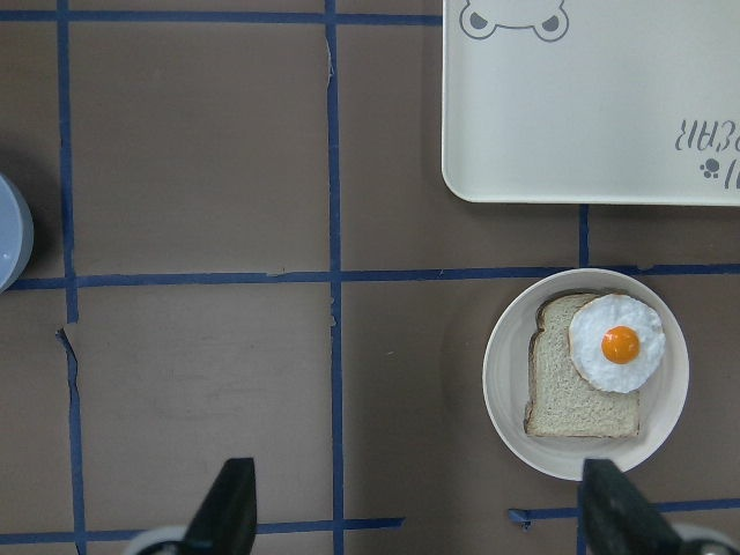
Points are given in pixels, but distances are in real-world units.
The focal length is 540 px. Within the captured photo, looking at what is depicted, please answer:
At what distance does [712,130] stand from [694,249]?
4.63 inches

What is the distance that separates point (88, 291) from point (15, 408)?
0.126 meters

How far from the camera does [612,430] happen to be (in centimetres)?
50.8

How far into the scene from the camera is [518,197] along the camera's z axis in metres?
0.510

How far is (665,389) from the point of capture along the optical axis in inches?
20.23

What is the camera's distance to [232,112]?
493mm

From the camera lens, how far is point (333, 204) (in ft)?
1.649

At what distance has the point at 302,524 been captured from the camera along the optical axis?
513 millimetres

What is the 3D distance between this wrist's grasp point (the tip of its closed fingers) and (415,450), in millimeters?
374

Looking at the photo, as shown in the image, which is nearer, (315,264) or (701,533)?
(315,264)

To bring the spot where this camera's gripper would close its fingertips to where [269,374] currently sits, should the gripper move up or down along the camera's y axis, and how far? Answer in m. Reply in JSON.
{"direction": "down", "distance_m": 0.031}

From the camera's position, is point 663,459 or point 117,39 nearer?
point 117,39

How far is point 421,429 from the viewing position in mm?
517

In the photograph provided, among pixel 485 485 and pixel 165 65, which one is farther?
pixel 485 485

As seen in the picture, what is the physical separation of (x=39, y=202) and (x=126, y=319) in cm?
13.0

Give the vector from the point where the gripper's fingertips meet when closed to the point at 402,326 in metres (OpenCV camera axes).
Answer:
(0.016, -0.013, 0.352)

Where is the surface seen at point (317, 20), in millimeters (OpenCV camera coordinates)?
(-51, -240, 495)

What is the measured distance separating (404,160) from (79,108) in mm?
298

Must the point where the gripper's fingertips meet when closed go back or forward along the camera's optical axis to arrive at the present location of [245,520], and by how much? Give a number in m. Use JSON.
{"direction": "back", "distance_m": 0.025}

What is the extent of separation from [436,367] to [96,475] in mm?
333

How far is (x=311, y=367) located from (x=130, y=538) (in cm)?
23.4

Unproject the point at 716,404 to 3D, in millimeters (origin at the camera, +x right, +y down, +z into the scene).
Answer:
(345, 125, 538)

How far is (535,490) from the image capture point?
52.7 centimetres

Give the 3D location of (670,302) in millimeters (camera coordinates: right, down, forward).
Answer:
(294, 22, 530)

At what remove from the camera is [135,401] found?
1.630 ft
